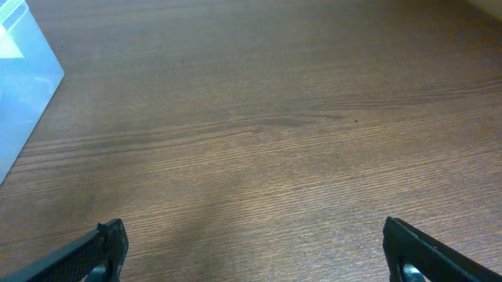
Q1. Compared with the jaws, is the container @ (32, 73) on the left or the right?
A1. left

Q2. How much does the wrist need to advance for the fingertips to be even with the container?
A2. about 0.197 m

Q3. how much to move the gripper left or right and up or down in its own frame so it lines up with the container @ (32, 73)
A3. 0.229 m left, then 0.025 m up

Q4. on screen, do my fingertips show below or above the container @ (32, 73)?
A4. below

